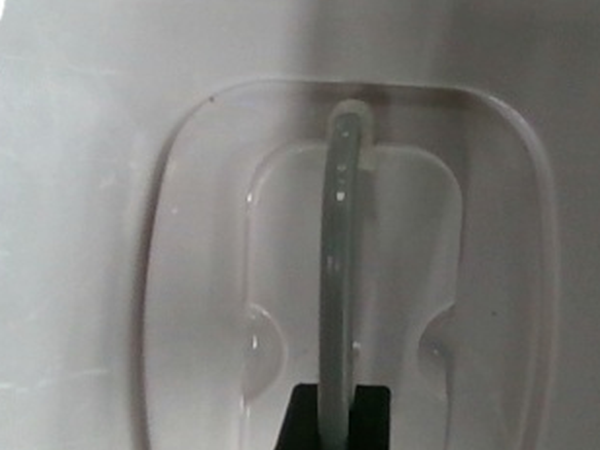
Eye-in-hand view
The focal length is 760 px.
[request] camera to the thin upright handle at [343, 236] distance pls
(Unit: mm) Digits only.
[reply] 180
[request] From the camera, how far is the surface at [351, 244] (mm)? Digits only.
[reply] 181
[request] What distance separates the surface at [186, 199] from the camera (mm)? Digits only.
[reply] 201
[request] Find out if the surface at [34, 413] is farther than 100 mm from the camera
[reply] yep
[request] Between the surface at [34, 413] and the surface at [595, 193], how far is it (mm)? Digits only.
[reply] 162
